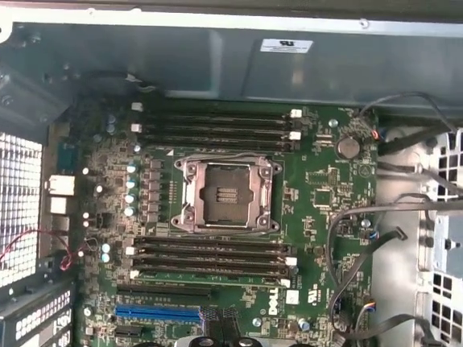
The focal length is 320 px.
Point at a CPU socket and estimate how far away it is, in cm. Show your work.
Pixel: (227, 188)
Opposite edges: (183, 193), (270, 193)
Apparent size = 270 - 183 = 87 px
Actual size ≈ 8.4 cm
Distance = focal length · actual size / apparent size = 320 · 8.4 / 87 = 30.9 cm
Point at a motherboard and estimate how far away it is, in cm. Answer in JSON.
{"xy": [209, 199], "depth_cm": 30.6}
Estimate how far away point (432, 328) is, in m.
0.303
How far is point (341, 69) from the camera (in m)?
0.229
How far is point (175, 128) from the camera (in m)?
0.309
